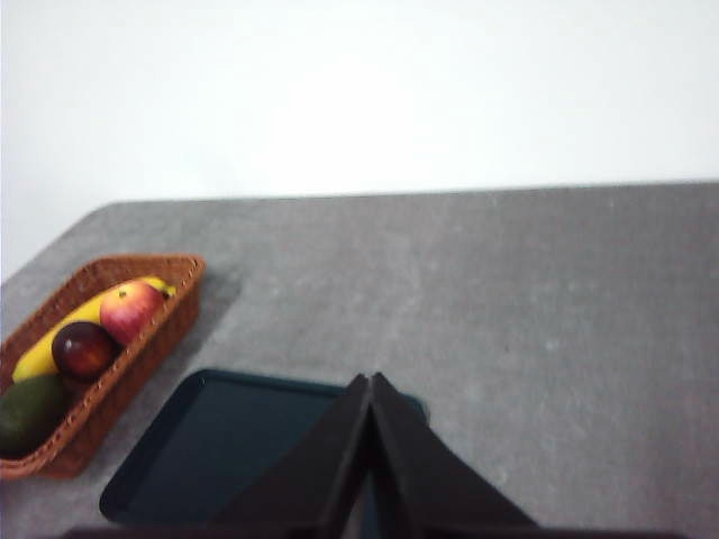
Please report the distance between the lens and the dark tray at pixel (215, 449). Give it in metres.
0.46 metres
Compute the depth of the spot at pixel (609, 377) in camera coordinates. Give it in metres.
0.43 metres
Estimate the distance from the camera to the spot at pixel (139, 229). Give it in metres.
0.85 metres
Report the depth value at the spot at pixel (699, 355). Give it in metres.
0.43 metres
